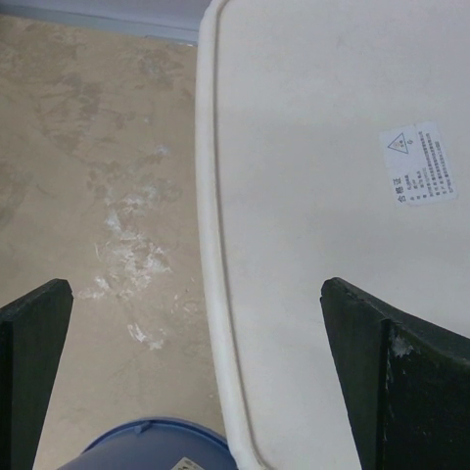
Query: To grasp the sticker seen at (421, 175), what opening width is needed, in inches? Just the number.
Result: 1.2
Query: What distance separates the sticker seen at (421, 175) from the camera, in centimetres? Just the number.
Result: 23.2
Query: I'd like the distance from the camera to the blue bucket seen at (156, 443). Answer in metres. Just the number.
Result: 0.380
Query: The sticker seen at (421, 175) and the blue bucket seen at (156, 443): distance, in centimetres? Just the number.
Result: 31.0
